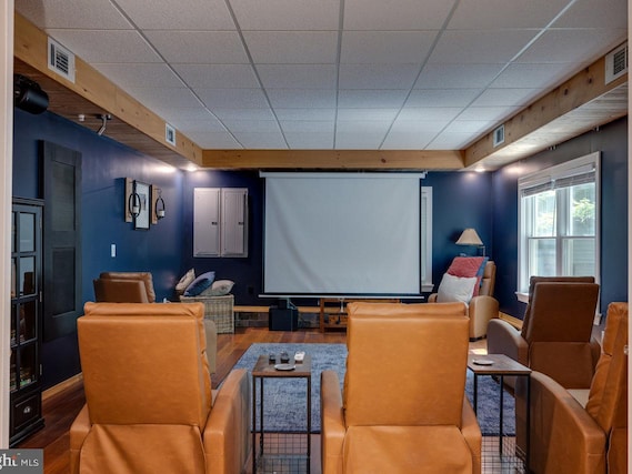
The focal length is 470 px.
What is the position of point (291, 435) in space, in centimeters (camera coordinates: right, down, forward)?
(-16, 131, 311)

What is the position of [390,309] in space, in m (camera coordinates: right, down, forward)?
(0.31, 0.30, 1.96)

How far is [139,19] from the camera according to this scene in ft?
9.18

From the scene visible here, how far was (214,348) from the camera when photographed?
4247mm

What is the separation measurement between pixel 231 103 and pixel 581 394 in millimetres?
3728

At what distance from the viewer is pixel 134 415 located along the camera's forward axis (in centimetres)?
200

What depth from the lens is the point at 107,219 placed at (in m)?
4.95

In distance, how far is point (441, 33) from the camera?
2970 mm

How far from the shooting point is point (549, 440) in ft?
7.20

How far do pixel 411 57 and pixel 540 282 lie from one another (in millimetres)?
1893

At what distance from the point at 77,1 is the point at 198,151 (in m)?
4.09

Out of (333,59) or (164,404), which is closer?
(164,404)

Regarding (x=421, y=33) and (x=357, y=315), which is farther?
(x=421, y=33)

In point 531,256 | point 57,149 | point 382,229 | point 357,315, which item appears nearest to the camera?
point 357,315

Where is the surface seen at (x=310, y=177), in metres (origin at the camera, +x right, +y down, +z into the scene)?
(-0.08, -0.89, 6.99)

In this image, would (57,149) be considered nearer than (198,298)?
Yes

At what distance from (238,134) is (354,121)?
5.14ft

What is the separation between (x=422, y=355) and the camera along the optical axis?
1941mm

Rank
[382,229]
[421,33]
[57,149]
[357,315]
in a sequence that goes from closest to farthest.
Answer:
[357,315]
[421,33]
[57,149]
[382,229]

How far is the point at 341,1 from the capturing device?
2578 mm

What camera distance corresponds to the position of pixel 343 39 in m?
3.05

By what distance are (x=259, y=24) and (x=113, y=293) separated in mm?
2445

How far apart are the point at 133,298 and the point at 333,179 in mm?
3814
